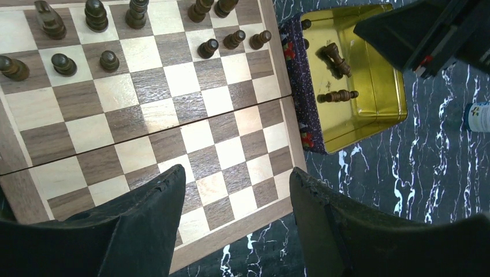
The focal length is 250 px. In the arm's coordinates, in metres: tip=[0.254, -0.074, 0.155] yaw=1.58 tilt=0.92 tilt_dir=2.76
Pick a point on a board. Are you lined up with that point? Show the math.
Board: at (99, 127)
Going straight down, the gripper lands at: (185, 153)
Offset right in the image ~ -0.077 m
Offset up in the image ~ 0.027 m
Image right, in the arm's axes = (cos(yaw), sin(yaw)) = (cos(1.58), sin(1.58)) = (-0.009, 1.000)
Image up, in the arm's axes = (-sin(yaw), cos(yaw)) = (-1.000, -0.009)
Move = offset right * image right + offset up * image up = -0.077 * (-0.009, 1.000) + 0.027 * (-1.000, -0.009) = (-0.026, -0.077) m
Target = tip + move = (0.254, -0.074) + (-0.026, -0.077) = (0.228, -0.151) m
Length of the move = sqrt((-0.026)**2 + (-0.077)**2) = 0.081 m
Lined up (within 0.02 m)? 0.081 >= 0.02, so no
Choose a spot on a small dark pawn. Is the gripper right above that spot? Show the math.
Small dark pawn: at (63, 63)
Going straight down, the gripper lands at: (185, 153)
Offset right in the image ~ -0.098 m
Offset up in the image ~ 0.073 m
Image right, in the arm's axes = (cos(yaw), sin(yaw)) = (cos(1.58), sin(1.58)) = (-0.009, 1.000)
Image up, in the arm's axes = (-sin(yaw), cos(yaw)) = (-1.000, -0.009)
Move = offset right * image right + offset up * image up = -0.098 * (-0.009, 1.000) + 0.073 * (-1.000, -0.009) = (-0.072, -0.099) m
Target = tip + move = (0.254, -0.074) + (-0.072, -0.099) = (0.182, -0.173) m
Length of the move = sqrt((-0.072)**2 + (-0.099)**2) = 0.122 m
Lined up (within 0.02 m)? 0.122 >= 0.02, so no
